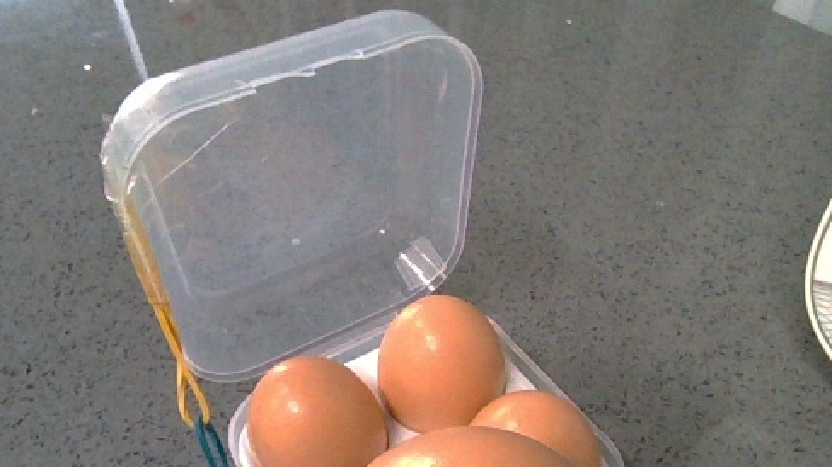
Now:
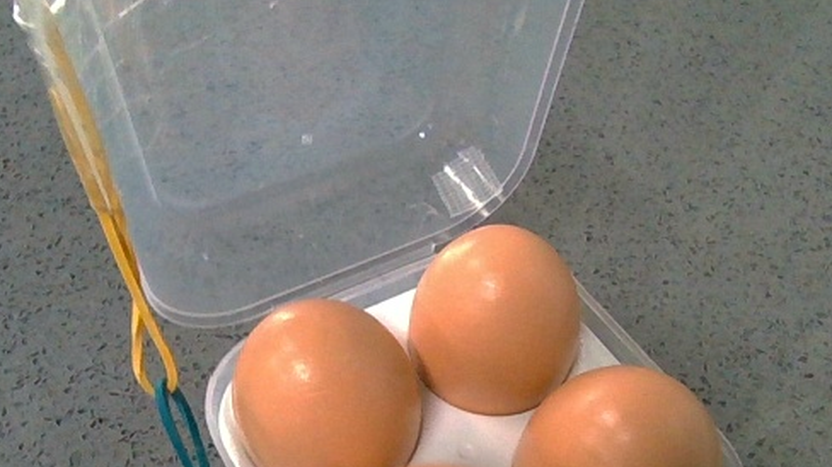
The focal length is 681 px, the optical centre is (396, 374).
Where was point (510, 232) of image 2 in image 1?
[446, 300]
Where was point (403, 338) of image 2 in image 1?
[371, 381]
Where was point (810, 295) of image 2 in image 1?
[715, 333]
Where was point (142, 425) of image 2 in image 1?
[182, 461]
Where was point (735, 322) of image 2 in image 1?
[652, 358]
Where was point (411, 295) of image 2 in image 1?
[379, 350]
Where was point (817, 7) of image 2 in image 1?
[733, 92]
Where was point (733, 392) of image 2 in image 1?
[648, 413]
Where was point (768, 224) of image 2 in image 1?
[683, 277]
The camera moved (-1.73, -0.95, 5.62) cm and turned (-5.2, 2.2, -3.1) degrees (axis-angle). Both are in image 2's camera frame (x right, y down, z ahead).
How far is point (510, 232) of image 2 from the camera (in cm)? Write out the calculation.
Match in image 1: (446, 300)
Lens distortion: small
Corrected for the turn = (446, 300) rotated by (5.2, -2.2, 3.1) degrees = (426, 239)
Disparity in x = 426 - 510 = -84 px
Pixels from centre = 426 - 396 = 30 px
Depth = (focal length · move right - pixels from centre · move ahead) / disparity = (681 · (-1.73) - 30 · 5.62) / (-84) = (-1178.13 - 168.6) / (-84) = -1346.73 / (-84) = 16.0 cm
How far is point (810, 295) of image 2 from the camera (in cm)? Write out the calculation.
Match in image 1: (715, 333)
Lens distortion: small
Corrected for the turn = (715, 333) rotated by (5.2, -2.2, 3.1) degrees = (690, 288)
Disparity in x = 690 - 810 = -120 px
Pixels from centre = 690 - 396 = 294 px
Depth = (focal length · move right - pixels from centre · move ahead) / disparity = (681 · (-1.73) - 294 · 5.62) / (-120) = (-1178.13 - 1652.28) / (-120) = -2830.41 / (-120) = 23.6 cm
